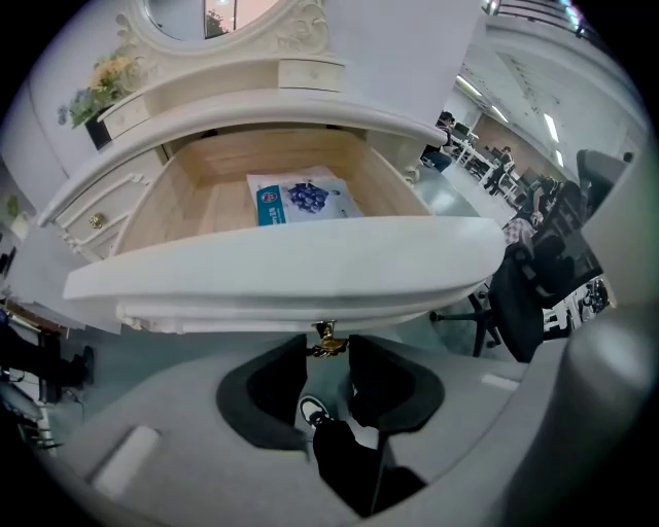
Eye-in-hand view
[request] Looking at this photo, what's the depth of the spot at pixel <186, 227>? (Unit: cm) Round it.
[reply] 18 cm.
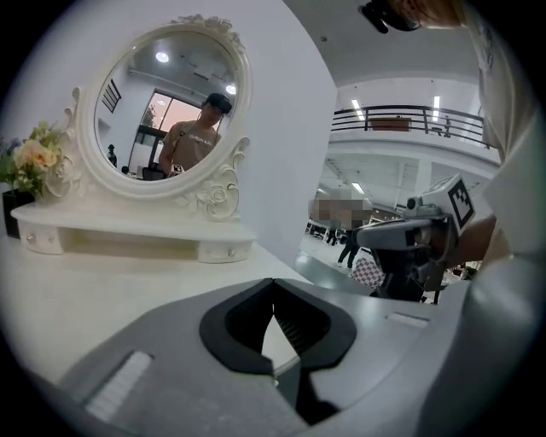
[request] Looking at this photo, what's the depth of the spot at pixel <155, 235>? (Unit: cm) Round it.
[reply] 24 cm.
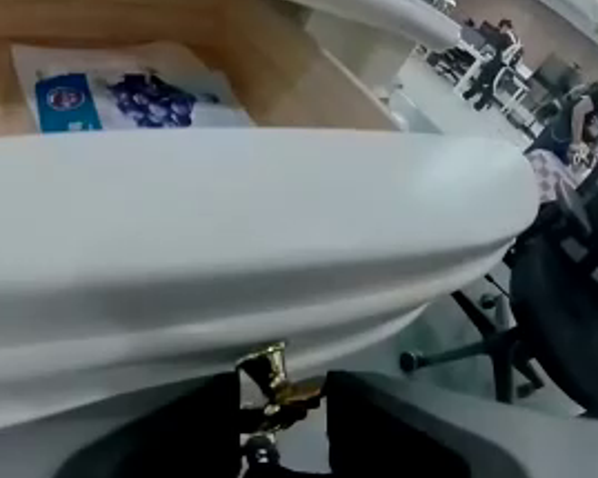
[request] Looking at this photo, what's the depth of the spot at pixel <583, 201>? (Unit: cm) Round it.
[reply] 91 cm.
